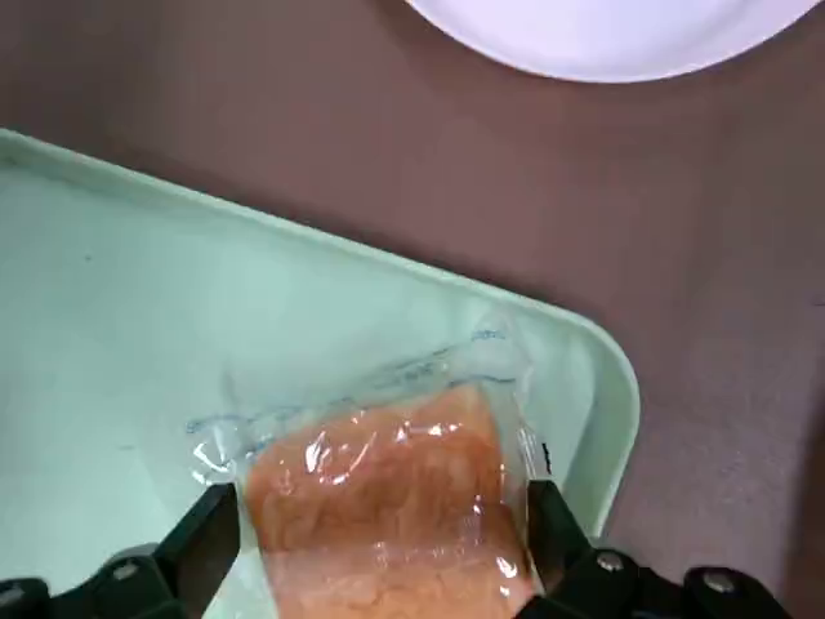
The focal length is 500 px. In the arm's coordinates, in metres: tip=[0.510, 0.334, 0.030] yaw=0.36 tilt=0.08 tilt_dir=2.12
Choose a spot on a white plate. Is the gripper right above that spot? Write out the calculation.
White plate: at (569, 39)
Spot straight below the gripper: (386, 486)
Offset right in the image: about 0.062 m
Offset up in the image: about 0.145 m
Image right, in the arm's axes = (cos(yaw), sin(yaw)) = (cos(0.36), sin(0.36)) = (0.936, 0.352)
Image up, in the arm's axes = (-sin(yaw), cos(yaw)) = (-0.352, 0.936)
Move = offset right * image right + offset up * image up = 0.062 * (0.936, 0.352) + 0.145 * (-0.352, 0.936) = (0.007, 0.158) m
Goal = tip + move = (0.510, 0.334) + (0.007, 0.158) = (0.517, 0.492) m
Length of the move = sqrt(0.007^2 + 0.158^2) = 0.158 m
Lined up (within 0.02 m)? 0.158 >= 0.02, so no
